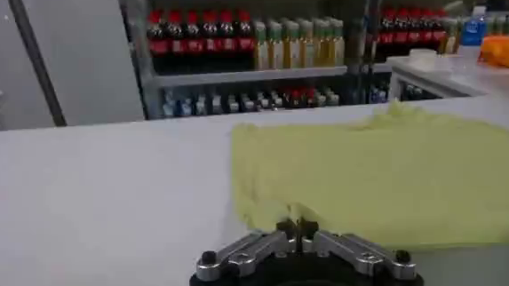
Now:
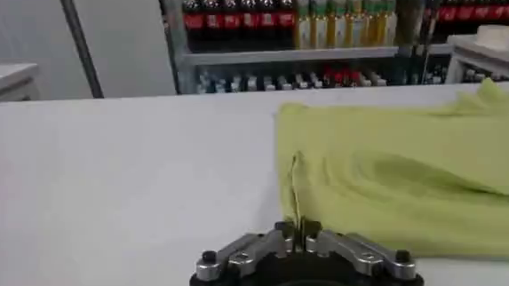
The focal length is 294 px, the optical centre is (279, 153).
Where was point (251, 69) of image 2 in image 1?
[216, 89]
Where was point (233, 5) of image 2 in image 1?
[196, 31]
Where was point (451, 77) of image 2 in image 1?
[392, 93]
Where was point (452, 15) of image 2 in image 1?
[390, 39]
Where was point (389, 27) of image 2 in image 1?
[338, 50]
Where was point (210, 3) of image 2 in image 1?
[174, 30]
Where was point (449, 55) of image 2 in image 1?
[390, 73]
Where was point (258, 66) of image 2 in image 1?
[222, 85]
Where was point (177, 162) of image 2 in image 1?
[159, 178]
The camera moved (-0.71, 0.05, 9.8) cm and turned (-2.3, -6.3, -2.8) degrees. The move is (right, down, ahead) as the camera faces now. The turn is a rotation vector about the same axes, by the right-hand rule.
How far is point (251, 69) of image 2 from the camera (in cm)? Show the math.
Same point in image 1: (216, 89)
Lens distortion: small
Corrected for the turn = (216, 89) rotated by (2.3, 6.3, 2.8) degrees = (252, 75)
Disparity in y = 75 − 69 = 6 px, too small to triangulate
Estimated depth ≈ 138.2 cm
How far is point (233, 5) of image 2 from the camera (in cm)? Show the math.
Same point in image 1: (196, 31)
Lens distortion: small
Corrected for the turn = (196, 31) rotated by (2.3, 6.3, 2.8) degrees = (235, 17)
Disparity in y = 17 − 5 = 12 px
Pixels from centre = 17 − 153 = -136 px
Depth = (focal length × move down − pixels from centre × move ahead) / disparity = (294 × 0.05 − (-136) × 9.8) / 12 = (14.7 − (-1332.8)) / 12 = 1347.5 / 12 = 112.3 cm
